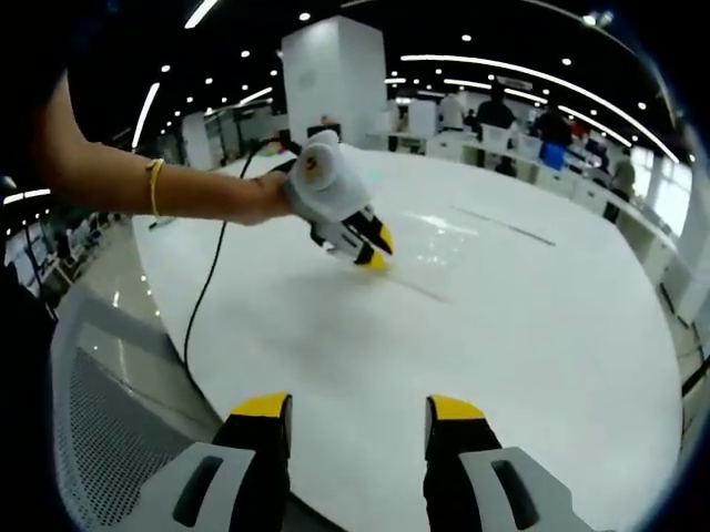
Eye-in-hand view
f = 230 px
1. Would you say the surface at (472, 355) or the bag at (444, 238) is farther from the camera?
The bag at (444, 238).
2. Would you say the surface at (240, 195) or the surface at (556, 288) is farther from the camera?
The surface at (556, 288).
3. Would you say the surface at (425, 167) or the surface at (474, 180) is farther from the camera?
The surface at (425, 167).
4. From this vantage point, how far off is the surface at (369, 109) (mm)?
2176 mm.
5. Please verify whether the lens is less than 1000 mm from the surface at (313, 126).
No.
